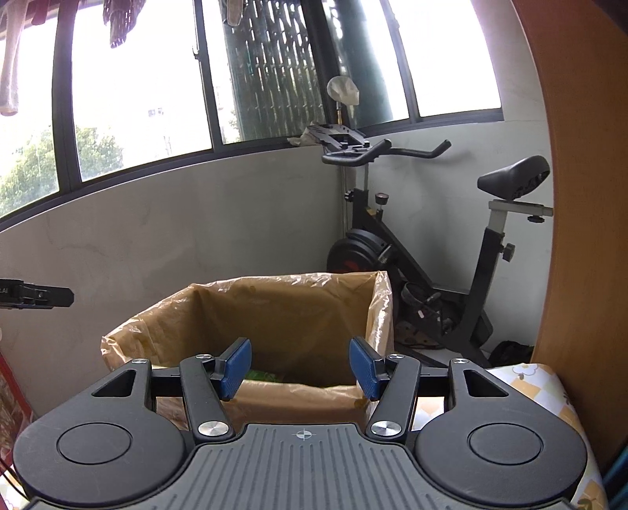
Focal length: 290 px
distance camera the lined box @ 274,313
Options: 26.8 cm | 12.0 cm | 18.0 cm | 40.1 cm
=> 40.1 cm
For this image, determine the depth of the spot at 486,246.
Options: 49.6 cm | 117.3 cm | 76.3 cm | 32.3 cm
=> 76.3 cm
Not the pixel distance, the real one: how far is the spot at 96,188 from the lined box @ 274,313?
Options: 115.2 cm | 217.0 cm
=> 115.2 cm
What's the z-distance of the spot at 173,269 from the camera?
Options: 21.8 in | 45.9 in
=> 45.9 in
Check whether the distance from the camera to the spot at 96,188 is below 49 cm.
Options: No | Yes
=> No
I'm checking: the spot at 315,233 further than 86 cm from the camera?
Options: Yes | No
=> Yes
